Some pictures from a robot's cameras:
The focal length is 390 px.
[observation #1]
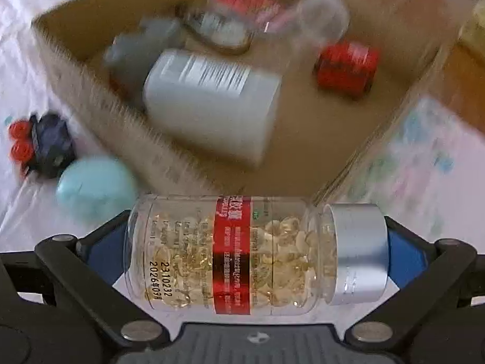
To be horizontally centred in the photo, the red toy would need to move left.
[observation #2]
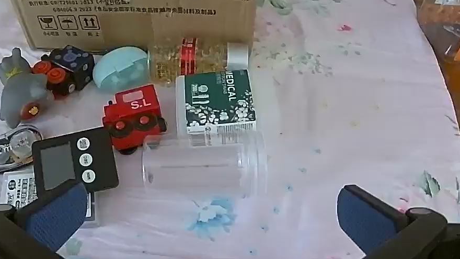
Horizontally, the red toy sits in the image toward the left.
